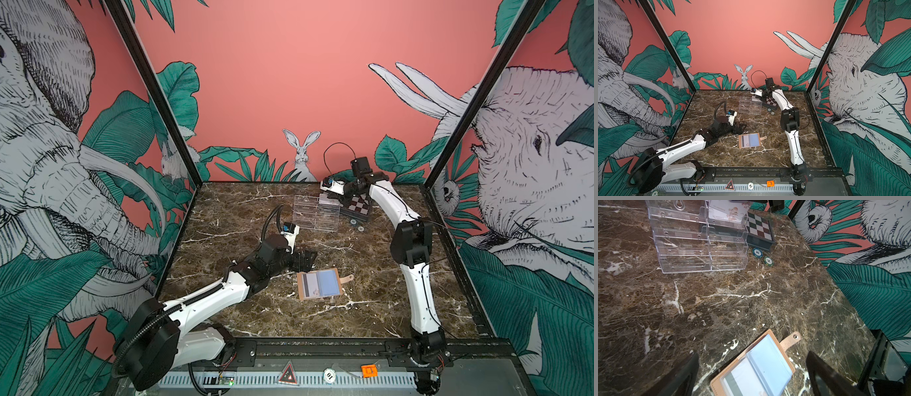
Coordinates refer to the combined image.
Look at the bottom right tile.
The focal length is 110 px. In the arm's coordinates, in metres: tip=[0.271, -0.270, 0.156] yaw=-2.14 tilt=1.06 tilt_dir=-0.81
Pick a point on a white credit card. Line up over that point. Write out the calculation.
White credit card: pixel (726, 211)
Going straight down, the gripper lands at: (720, 362)
Gap right in the image ≈ -0.041 m (measured parallel to the ground, though from here the point appears right of the landing spot)
Gap up in the image ≈ 0.288 m
Image right, in the arm's axes = (cos(yaw), sin(yaw)) = (cos(-2.14), sin(-2.14)) = (-0.539, -0.842)
Image up, in the arm's axes = (-sin(yaw), cos(yaw)) = (0.842, -0.539)
Move = gap right · image right + gap up · image up = -0.041 · (-0.539, -0.842) + 0.288 · (0.842, -0.539) = (0.265, -0.121) m
Target = tip + move = (0.271, -0.270) + (0.265, -0.121) = (0.536, -0.391) m
Length of the move = √(0.265² + (-0.121)²) = 0.291 m
Lined up already (within 0.02 m)? 0.291 ≥ 0.02, so no
